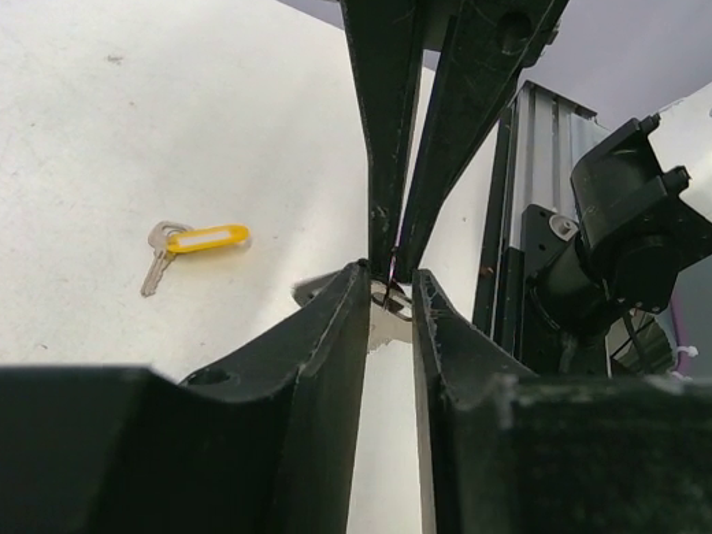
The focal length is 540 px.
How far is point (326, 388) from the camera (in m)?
0.078
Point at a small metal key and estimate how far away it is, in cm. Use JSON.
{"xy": [164, 229], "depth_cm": 33.1}
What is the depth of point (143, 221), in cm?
32.9
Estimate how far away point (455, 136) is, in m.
0.132
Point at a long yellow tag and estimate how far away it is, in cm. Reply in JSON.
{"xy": [222, 236], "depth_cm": 32.6}
